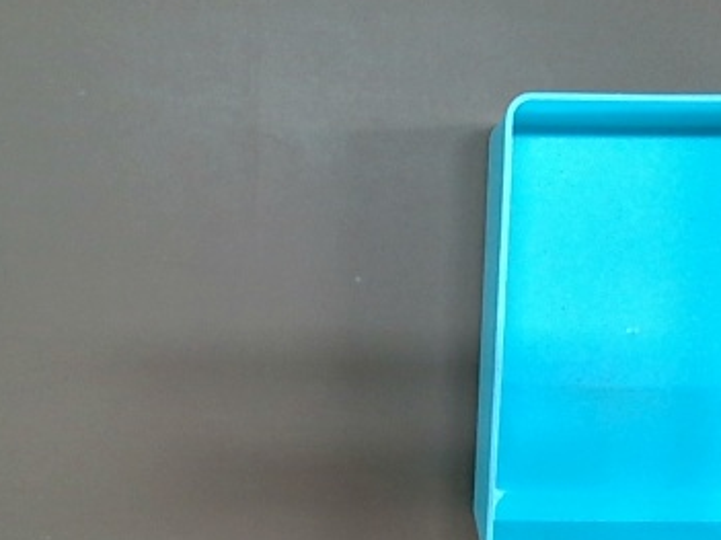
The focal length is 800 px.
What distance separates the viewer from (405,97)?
575mm

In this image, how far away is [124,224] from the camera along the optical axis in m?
0.578

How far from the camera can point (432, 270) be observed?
587mm

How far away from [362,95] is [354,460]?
0.269m

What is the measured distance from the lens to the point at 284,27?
1.866ft

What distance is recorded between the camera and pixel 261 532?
602mm

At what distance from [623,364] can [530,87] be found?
21.3cm

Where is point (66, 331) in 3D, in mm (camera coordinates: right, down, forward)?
(-221, 46, 584)

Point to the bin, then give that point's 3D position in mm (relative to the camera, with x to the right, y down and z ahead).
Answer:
(705,101), at (201, -97, 487)

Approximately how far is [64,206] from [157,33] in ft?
0.456

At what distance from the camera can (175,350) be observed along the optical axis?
588 mm

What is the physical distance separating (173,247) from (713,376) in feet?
1.354

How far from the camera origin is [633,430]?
603 mm

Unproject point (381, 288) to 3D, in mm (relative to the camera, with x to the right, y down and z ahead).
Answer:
(14, 15, 587)

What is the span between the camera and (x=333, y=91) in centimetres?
57.4
